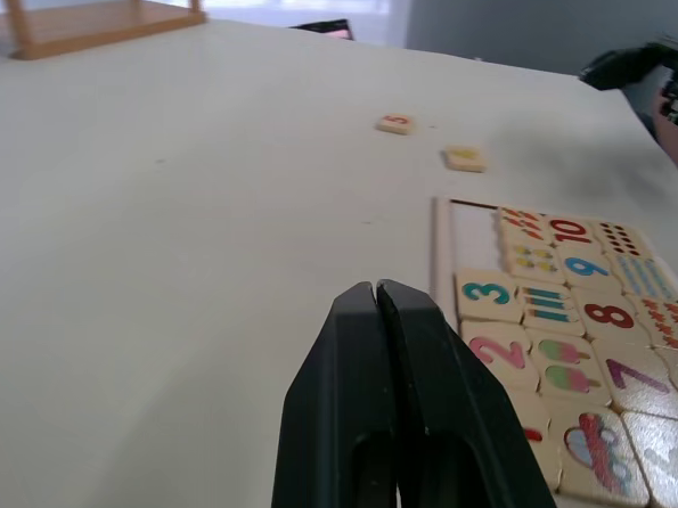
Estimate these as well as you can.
From where this photo was taken, how far away is the point at (659, 424)?
a) 2 inches
b) 4 inches
c) 6 inches
c) 6 inches
From where this photo was taken, how far away is the point at (424, 350) (inches)? No need to be exact.
3 inches
From where this photo was taken, how far away is the point at (315, 366)?
a) 3 inches
b) 2 inches
a) 3 inches
From where this photo was taken, how far away is the point at (466, 330)?
a) 8 inches
b) 32 inches
c) 20 inches
d) 12 inches
a) 8 inches
From where this photo was taken, how far away is the point at (375, 316)?
a) 3 inches
b) 6 inches
a) 3 inches
